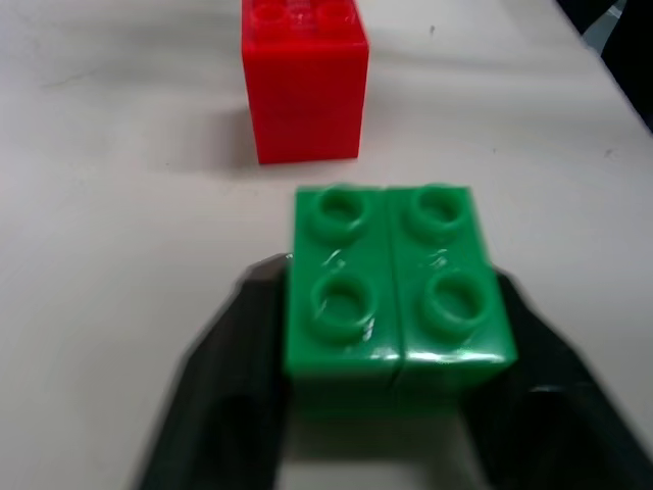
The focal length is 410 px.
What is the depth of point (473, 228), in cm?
7.2
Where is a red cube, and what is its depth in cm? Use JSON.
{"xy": [304, 78], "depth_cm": 10.1}
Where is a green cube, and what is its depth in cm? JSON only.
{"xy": [398, 285], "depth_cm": 6.7}
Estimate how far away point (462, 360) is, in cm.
6.2
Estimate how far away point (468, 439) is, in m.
0.075
